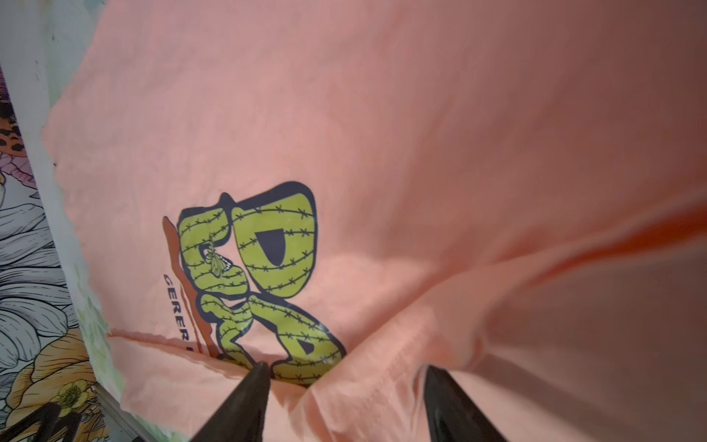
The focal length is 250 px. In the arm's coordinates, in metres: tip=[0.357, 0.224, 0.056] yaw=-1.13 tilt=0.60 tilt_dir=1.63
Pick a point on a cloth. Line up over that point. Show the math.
Cloth: at (366, 190)
Spot straight below the gripper: (386, 319)
Error right in the image ≈ -0.012 m
Error up in the image ≈ 0.061 m
Image right, in the arm's axes = (cos(yaw), sin(yaw)) = (cos(-1.13), sin(-1.13)) = (0.427, -0.904)
Image up, in the arm's axes = (-sin(yaw), cos(yaw)) = (0.904, 0.427)
Move = error right × image right + error up × image up = -0.012 × (0.427, -0.904) + 0.061 × (0.904, 0.427) = (0.050, 0.037) m
Goal = tip + move = (0.357, 0.224) + (0.050, 0.037) = (0.407, 0.261) m
Length of the move = √(0.050² + 0.037²) = 0.062 m
Already lined up (within 0.02 m)? 0.062 ≥ 0.02, so no
